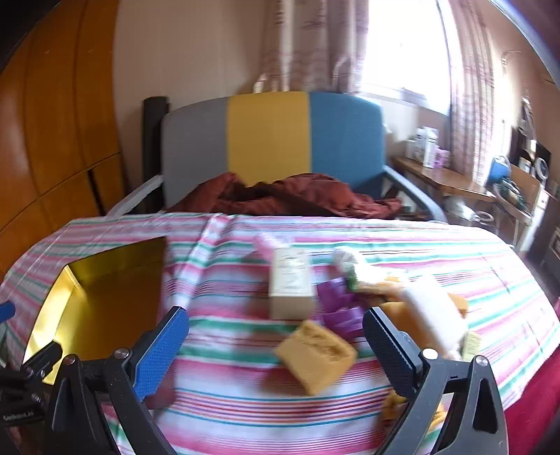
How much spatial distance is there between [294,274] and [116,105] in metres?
1.655

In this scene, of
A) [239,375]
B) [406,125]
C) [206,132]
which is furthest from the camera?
[406,125]

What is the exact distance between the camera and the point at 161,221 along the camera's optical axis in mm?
509

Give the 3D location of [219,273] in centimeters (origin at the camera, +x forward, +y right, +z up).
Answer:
(34.4, -9.2, -4.7)

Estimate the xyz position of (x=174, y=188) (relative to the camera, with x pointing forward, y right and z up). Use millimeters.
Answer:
(1006, -523, 294)

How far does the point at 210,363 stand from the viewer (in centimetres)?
21.4

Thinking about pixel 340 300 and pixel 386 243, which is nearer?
pixel 340 300

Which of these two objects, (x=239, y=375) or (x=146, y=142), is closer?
(x=239, y=375)

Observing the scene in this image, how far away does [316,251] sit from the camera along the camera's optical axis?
392 mm

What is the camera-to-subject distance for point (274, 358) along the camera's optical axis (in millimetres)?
224

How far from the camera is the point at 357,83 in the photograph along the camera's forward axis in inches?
32.28

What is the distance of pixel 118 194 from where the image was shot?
45.08 inches

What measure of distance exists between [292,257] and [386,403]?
0.736 feet

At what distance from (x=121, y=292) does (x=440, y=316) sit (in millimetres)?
474

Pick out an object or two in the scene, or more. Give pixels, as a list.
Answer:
- curtains (308, 46)
- window (399, 46)

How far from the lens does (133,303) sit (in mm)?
285

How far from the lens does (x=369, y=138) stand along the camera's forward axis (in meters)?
0.857

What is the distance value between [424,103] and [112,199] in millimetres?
2152
